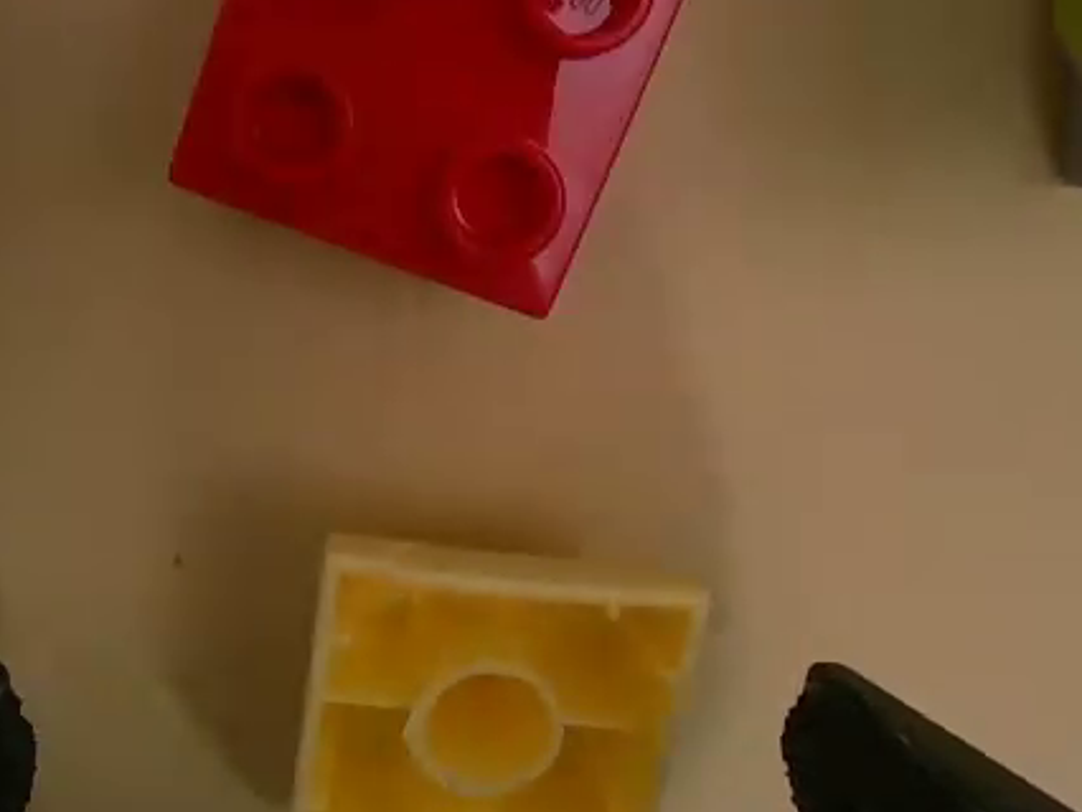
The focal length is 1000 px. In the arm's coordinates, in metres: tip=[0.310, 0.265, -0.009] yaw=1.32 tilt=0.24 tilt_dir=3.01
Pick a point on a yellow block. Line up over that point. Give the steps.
Yellow block: at (478, 759)
Where the gripper would land: (402, 719)
Gap right in the image ~ 0.006 m
Gap up in the image ~ 0.000 m
Image right, in the arm's axes = (cos(yaw), sin(yaw)) = (cos(1.32), sin(1.32)) = (0.248, 0.969)
Image up, in the arm's axes = (-sin(yaw), cos(yaw)) = (-0.969, 0.248)
Move = gap right * image right + gap up * image up = 0.006 * (0.248, 0.969) + 0.000 * (-0.969, 0.248) = (0.001, 0.006) m
Target = tip + move = (0.310, 0.265) + (0.001, 0.006) = (0.311, 0.271) m
Distance to move = sqrt(0.001**2 + 0.006**2) = 0.006 m
Already lined up (within 0.02 m)? 0.006 < 0.02, so yes
